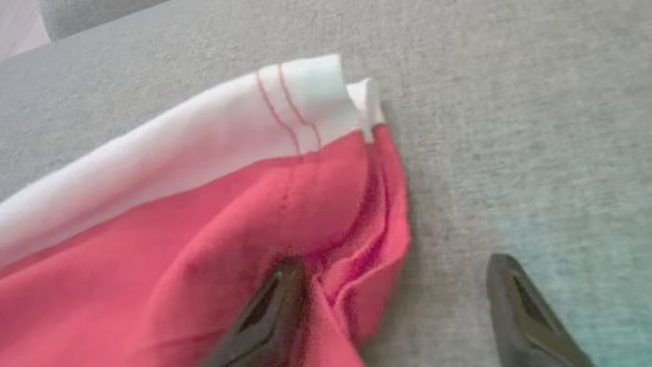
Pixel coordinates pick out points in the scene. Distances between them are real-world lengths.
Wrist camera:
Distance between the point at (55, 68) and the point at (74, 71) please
Estimated: 2.2 cm.
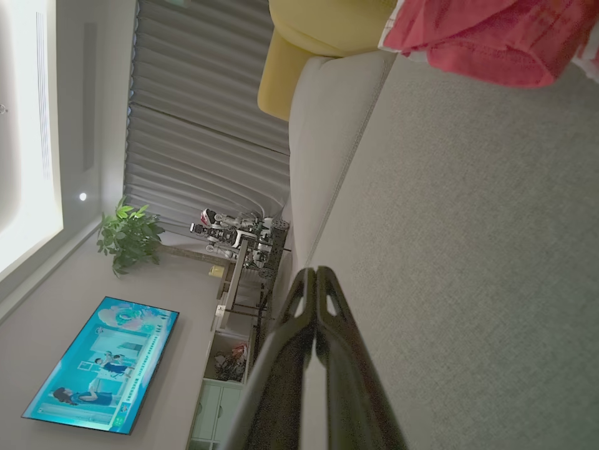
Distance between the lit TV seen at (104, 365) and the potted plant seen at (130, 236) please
Estimated: 160.0 cm.
